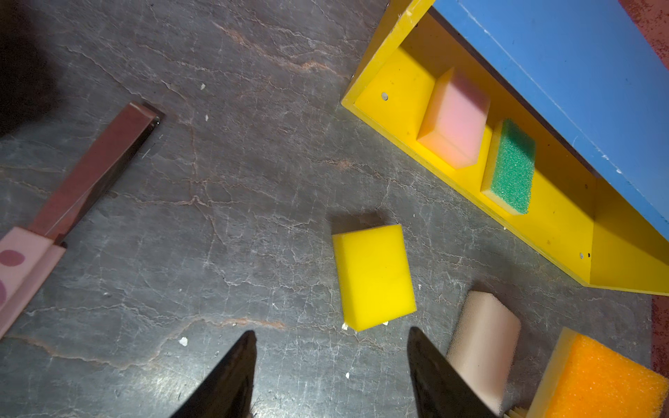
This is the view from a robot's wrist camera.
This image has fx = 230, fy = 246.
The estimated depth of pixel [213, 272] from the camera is 8.1 in.
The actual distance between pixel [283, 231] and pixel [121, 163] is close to 5.4 in.
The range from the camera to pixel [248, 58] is 9.6 in.
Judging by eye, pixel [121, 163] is 7.2 in from the camera.
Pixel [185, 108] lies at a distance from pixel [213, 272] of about 5.6 in.
